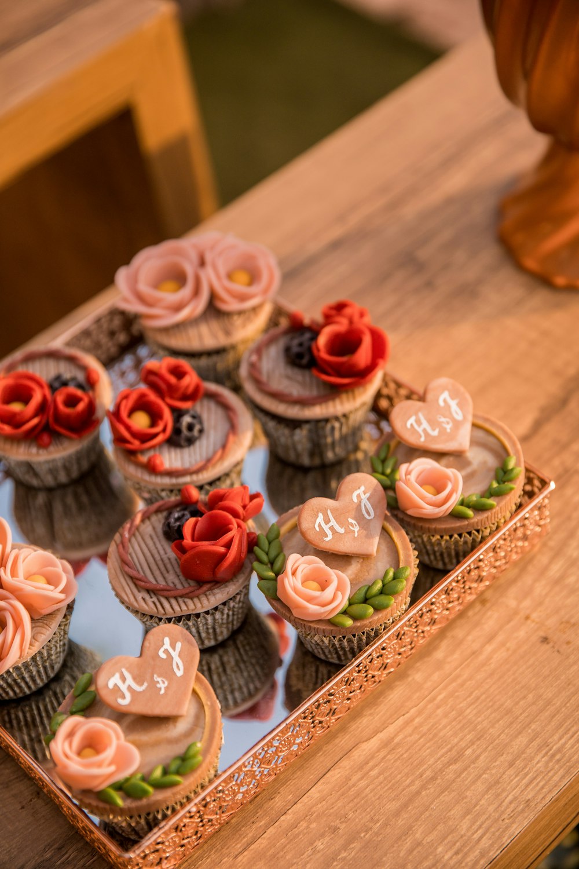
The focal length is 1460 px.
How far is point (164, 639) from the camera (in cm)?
58.7
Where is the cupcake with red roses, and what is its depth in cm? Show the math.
Position in the image: (316, 382)
Edges: (281, 457), (352, 302)
Size in pixels = sqrt((352 - 281)^2 + (457 - 302)^2) = 170 px
Actual size ≈ 8.0 cm
Distance from the camera = focal length * actual size / size in pixels = 1460 * 8.0 / 170 = 68.7 cm
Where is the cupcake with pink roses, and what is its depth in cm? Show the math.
Position in the image: (448, 473)
Edges: (436, 379), (458, 561)
Size in pixels = sqrt((458 - 436)^2 + (561 - 379)^2) = 183 px
Actual size ≈ 8.1 cm
Distance from the camera = focal length * actual size / size in pixels = 1460 * 8.1 / 183 = 64.6 cm
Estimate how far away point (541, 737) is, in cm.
61.3
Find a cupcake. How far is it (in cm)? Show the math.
Position in the image: (139, 734)
Edges: (97, 816), (189, 635)
Size in pixels = sqrt((189 - 97)^2 + (816 - 635)^2) = 203 px
Actual size ≈ 7.9 cm
Distance from the camera = focal length * actual size / size in pixels = 1460 * 7.9 / 203 = 56.8 cm
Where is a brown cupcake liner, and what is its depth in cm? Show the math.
Position in the image: (205, 620)
Edges: (139, 620), (245, 615)
Size in pixels = sqrt((245 - 139)^2 + (620 - 615)^2) = 106 px
Actual size ≈ 4.6 cm
Distance from the camera = focal length * actual size / size in pixels = 1460 * 4.6 / 106 = 63.4 cm
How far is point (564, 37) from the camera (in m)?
0.680
